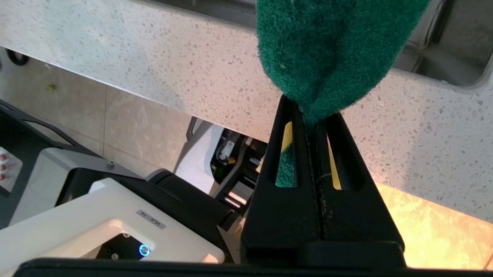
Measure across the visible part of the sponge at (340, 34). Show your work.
Real size ≈ 5.1 cm
Edges: (256, 34), (411, 34)
Apparent size = 411 - 256 = 155 px
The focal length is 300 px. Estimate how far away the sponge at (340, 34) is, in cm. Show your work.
Distance = focal length * real size / apparent size = 300 * 5.1 / 155 = 9.9 cm
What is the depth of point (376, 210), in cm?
7.5
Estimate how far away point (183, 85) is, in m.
0.32
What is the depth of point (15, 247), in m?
0.26
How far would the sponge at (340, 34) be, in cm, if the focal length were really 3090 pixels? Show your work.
Distance = focal length * real size / apparent size = 3090 * 5.1 / 155 = 101.7 cm
